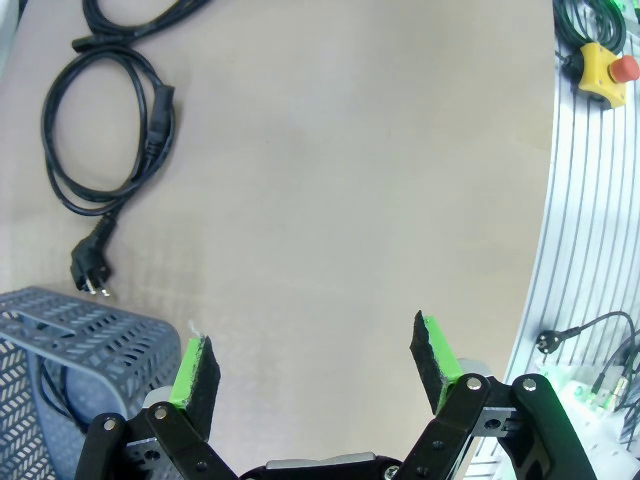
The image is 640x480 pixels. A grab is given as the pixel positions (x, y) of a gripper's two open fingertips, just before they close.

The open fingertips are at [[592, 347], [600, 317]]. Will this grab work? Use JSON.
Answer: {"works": false, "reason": "slips"}

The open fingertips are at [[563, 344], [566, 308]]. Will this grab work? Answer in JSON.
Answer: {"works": true}

